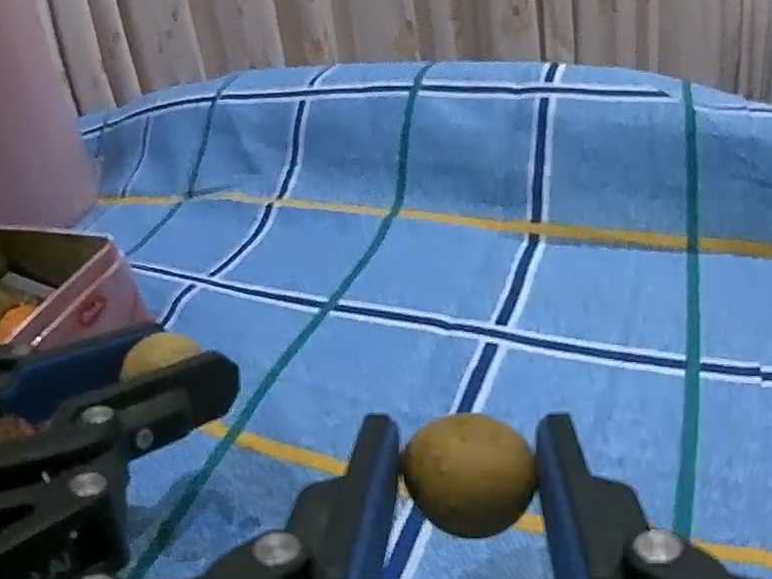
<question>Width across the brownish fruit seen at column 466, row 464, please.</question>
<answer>around 2.5 cm</answer>
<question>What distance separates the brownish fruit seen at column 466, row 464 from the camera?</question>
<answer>around 11.1 cm</answer>
